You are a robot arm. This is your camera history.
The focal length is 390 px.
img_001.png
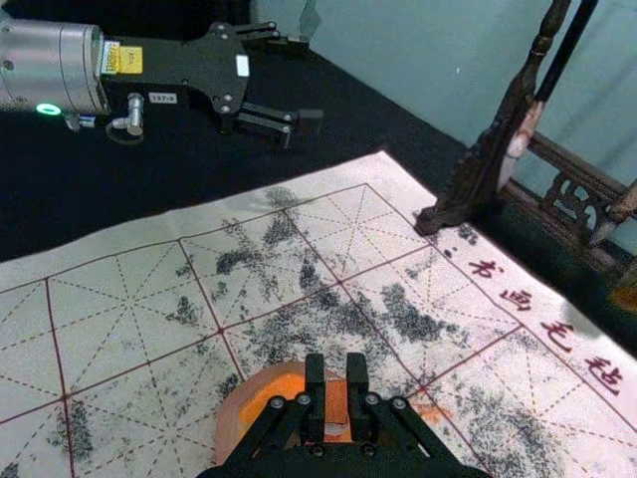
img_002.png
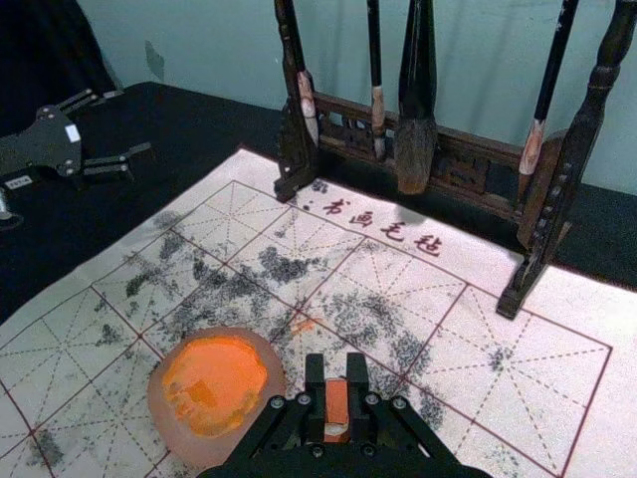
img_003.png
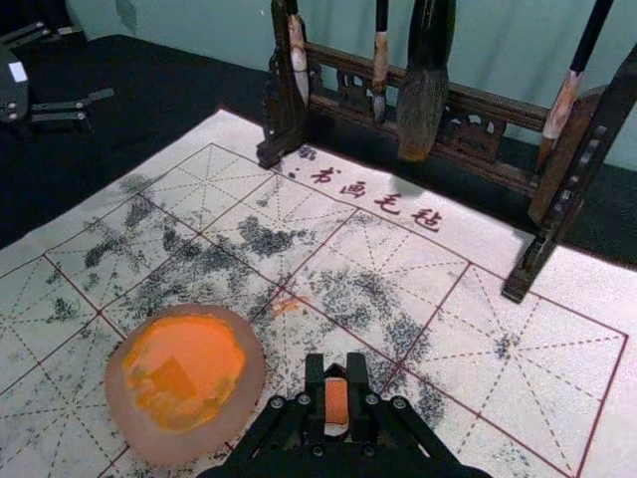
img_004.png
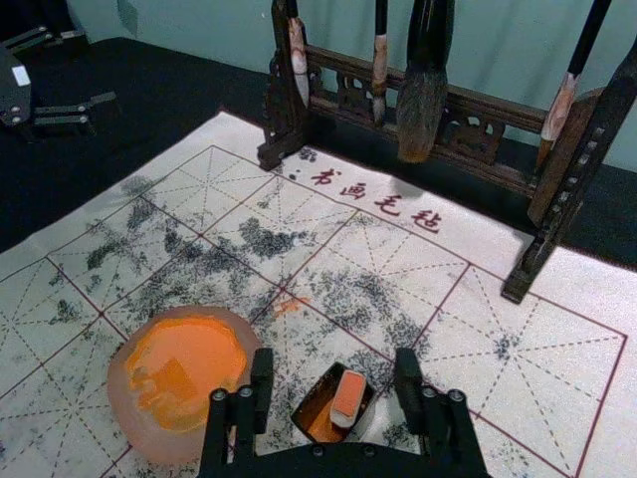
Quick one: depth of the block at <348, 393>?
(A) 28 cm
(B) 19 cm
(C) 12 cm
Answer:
B
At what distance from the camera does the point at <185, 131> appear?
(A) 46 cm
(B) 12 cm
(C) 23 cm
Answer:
A
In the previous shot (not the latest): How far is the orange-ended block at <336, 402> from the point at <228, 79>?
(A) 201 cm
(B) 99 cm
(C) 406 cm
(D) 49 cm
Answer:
D
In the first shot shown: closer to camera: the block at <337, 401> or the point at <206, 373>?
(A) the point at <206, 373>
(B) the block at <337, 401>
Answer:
B
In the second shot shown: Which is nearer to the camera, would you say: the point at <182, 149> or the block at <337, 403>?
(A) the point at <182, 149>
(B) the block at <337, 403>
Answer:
B
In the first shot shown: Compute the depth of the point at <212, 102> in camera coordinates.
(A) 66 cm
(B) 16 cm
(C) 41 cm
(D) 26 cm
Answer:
D
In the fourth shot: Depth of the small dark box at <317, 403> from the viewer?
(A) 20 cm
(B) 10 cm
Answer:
A
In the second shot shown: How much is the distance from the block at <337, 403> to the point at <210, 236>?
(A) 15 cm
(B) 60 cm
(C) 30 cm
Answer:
C
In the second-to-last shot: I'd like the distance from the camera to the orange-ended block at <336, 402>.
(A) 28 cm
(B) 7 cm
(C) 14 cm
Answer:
C
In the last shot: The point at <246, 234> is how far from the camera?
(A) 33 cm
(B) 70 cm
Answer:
A
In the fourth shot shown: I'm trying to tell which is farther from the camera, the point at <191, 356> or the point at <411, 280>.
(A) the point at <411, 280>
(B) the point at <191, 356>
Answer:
A
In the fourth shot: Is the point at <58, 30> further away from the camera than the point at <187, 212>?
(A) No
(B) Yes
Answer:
B
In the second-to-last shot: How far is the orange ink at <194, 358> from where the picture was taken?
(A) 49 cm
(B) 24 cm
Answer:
B
